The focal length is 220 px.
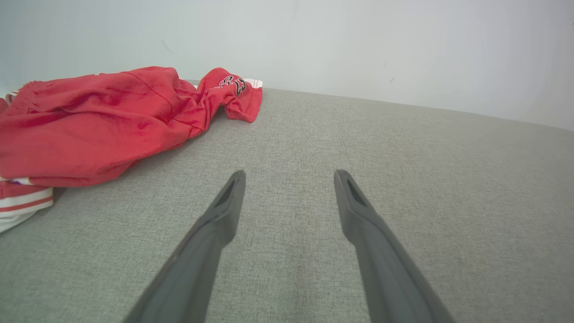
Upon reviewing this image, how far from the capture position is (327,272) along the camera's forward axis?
16.9 centimetres

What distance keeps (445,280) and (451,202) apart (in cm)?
9.0

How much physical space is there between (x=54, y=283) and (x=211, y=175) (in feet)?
0.483

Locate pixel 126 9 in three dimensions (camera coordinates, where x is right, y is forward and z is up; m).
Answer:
(-0.395, 0.532, 0.374)

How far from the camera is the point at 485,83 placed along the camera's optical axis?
572mm

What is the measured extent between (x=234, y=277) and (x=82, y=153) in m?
0.174

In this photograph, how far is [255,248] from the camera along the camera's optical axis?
7.05 inches

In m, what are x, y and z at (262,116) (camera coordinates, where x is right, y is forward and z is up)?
(-0.036, 0.331, 0.066)

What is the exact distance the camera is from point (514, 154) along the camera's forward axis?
31.3 cm

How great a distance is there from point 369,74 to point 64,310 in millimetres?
671

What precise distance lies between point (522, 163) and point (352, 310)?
0.340m

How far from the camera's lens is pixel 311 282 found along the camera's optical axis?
0.164 meters

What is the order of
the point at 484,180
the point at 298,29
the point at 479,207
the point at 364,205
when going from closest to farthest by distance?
the point at 364,205 < the point at 479,207 < the point at 484,180 < the point at 298,29

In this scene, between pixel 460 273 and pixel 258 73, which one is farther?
pixel 258 73

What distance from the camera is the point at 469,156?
29.4 centimetres

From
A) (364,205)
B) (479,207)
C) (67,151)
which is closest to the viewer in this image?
(364,205)

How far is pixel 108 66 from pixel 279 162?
26.45 inches

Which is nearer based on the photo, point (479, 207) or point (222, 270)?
point (222, 270)

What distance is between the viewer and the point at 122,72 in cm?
22.5

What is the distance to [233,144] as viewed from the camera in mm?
272

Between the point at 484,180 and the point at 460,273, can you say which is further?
the point at 484,180

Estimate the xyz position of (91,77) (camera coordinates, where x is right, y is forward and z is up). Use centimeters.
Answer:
(-19.9, 21.9, 8.6)

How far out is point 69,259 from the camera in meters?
0.163
